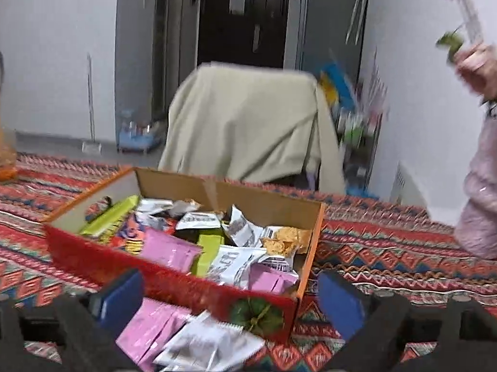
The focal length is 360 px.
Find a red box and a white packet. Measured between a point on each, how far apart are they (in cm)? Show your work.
Red box: pixel (267, 315), depth ≈ 33.2 cm
White packet: pixel (197, 220), depth ≈ 50.0 cm
Offset across the image ≈ 11.5 cm
Depth offset = 50.0 - 33.2 = 16.8 cm
Distance = sqrt(offset across the image^2 + depth offset^2) = sqrt(11.5^2 + 16.8^2) = 20.4 cm
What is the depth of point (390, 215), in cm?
62.9
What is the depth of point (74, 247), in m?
0.390
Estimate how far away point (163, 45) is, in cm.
367.8
